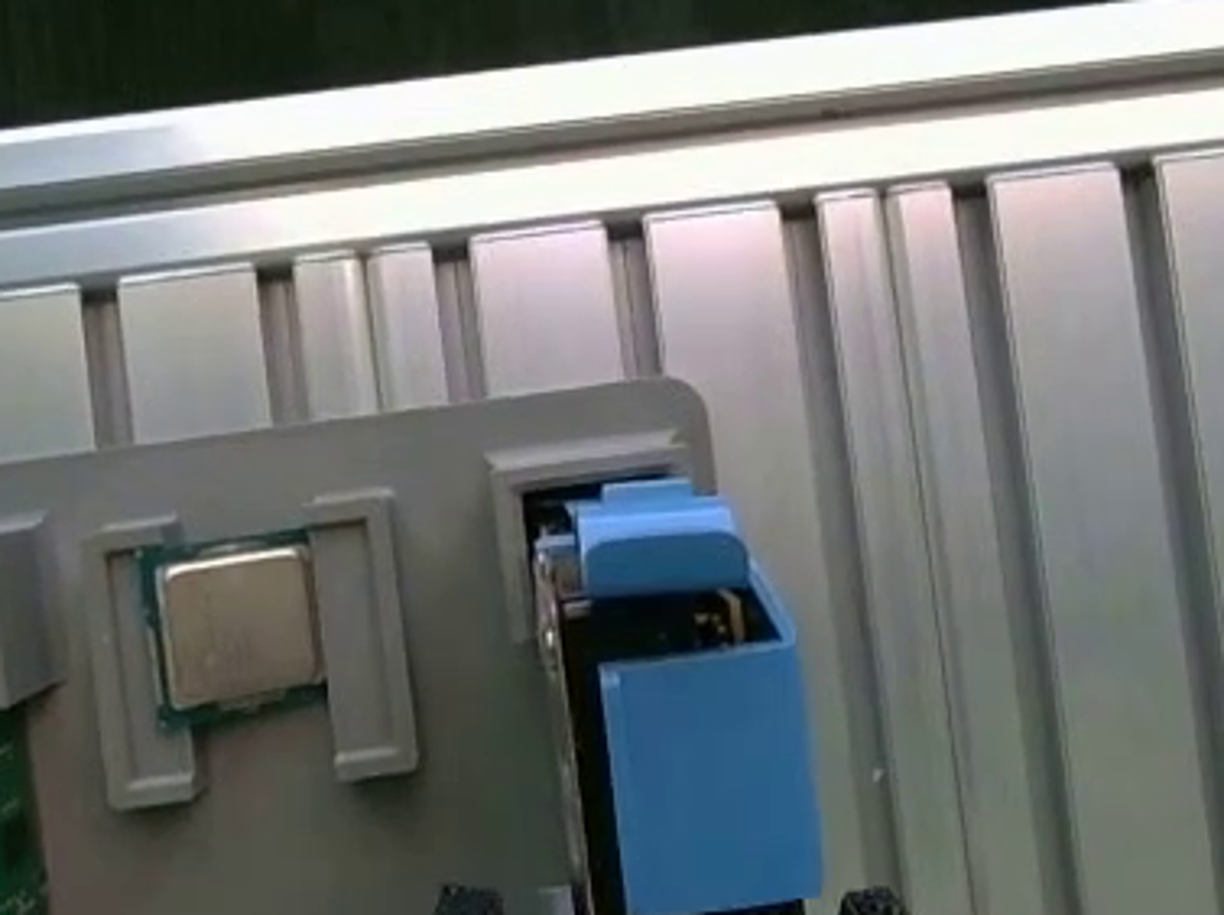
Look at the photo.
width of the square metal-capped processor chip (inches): 1.3
